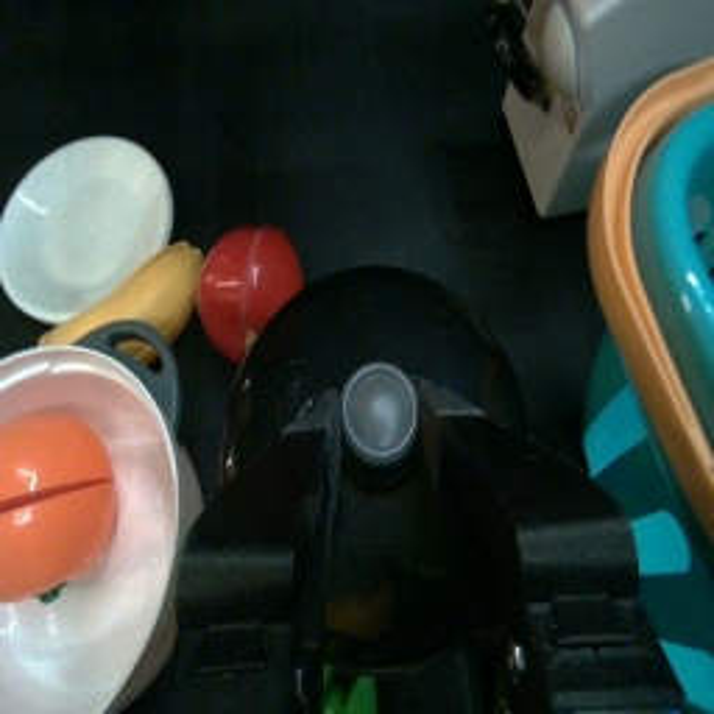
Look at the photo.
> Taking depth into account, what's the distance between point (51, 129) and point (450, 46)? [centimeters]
Approx. 28.3 cm
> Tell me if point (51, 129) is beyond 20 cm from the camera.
Yes
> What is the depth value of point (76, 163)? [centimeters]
Approx. 27.5 cm
